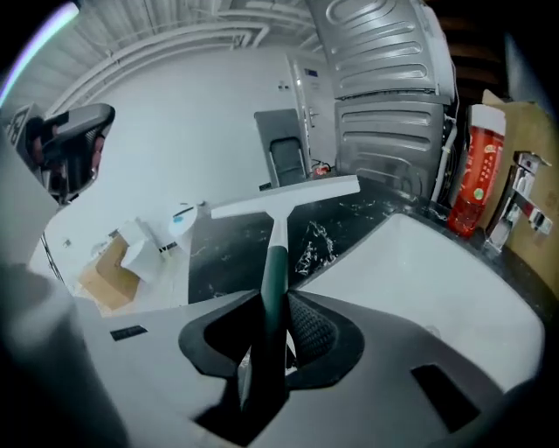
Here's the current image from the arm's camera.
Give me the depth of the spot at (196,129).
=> 4.2 feet
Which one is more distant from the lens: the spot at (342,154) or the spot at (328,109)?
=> The spot at (328,109)
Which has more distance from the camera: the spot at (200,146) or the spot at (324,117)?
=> The spot at (324,117)
